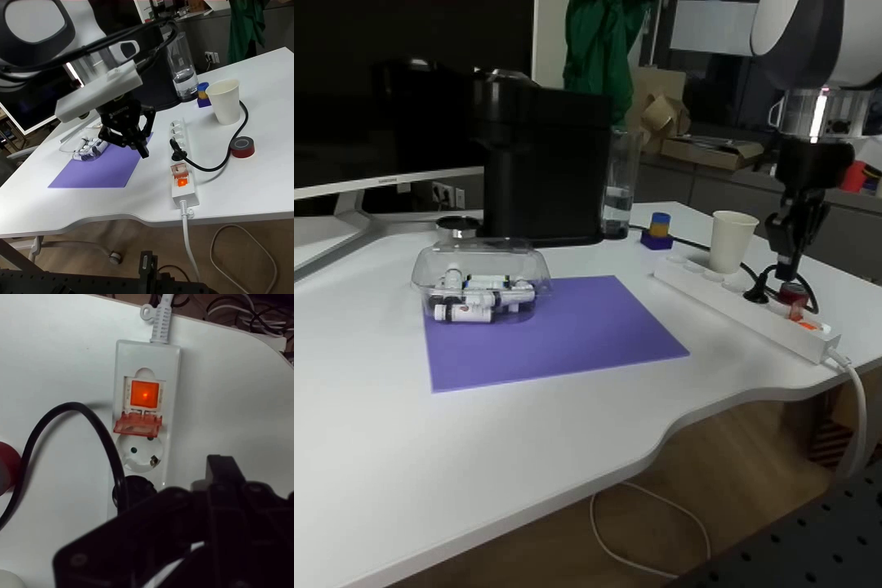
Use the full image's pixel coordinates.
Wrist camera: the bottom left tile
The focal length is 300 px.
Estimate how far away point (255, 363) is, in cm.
25.7
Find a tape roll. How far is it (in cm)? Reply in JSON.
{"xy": [5, 459], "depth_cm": 27.7}
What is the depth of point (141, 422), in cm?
22.8
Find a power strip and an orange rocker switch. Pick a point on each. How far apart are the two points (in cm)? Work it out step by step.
Power strip: at (169, 400), depth ≈ 23.1 cm
Orange rocker switch: at (145, 394), depth ≈ 23.1 cm
Difference in the image plane ≈ 2.0 cm
Depth difference = 23.1 - 23.1 = 0.0 cm
Total distance = √(difference in the image plane² + depth difference²) = √(2.0² + 0.0²) = 2.0 cm
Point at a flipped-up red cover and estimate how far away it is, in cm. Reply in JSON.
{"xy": [137, 426], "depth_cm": 22.4}
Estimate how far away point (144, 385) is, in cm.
23.0
